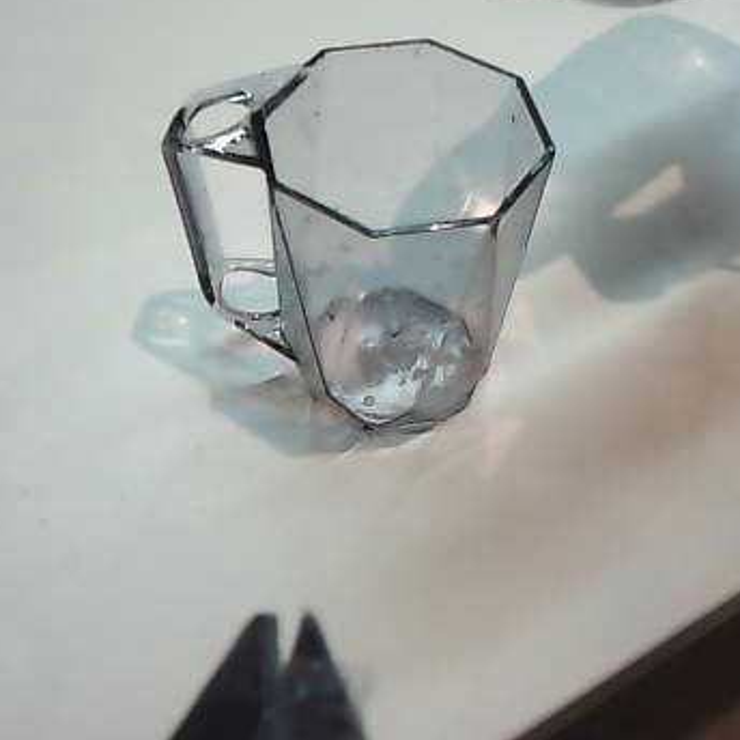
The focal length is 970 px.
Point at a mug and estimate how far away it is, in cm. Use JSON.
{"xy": [392, 231], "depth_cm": 24.3}
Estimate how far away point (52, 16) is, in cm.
46.0
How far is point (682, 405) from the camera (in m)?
0.326
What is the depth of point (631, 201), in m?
0.389
